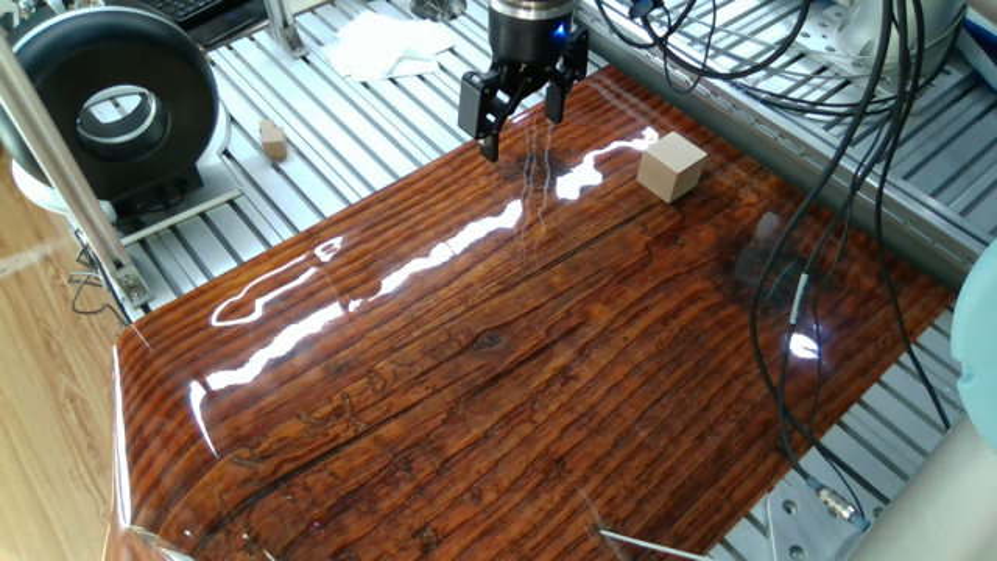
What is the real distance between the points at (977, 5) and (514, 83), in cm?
37.9
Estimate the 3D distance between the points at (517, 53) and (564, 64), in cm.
11.7
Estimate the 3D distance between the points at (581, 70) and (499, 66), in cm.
11.0
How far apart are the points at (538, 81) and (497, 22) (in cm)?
8.5
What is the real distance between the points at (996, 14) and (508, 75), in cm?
38.2
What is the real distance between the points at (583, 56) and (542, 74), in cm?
5.4
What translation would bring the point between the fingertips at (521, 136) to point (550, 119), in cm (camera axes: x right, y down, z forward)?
3.2, -2.1, 1.6
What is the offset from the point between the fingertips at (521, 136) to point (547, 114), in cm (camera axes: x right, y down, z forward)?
2.8, -2.6, 1.6
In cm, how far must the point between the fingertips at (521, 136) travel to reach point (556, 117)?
4.3
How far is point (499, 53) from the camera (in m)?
0.637
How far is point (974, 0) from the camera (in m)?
0.361
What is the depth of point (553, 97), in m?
0.738
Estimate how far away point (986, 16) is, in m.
0.362
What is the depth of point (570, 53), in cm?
70.9
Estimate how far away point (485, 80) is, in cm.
63.5
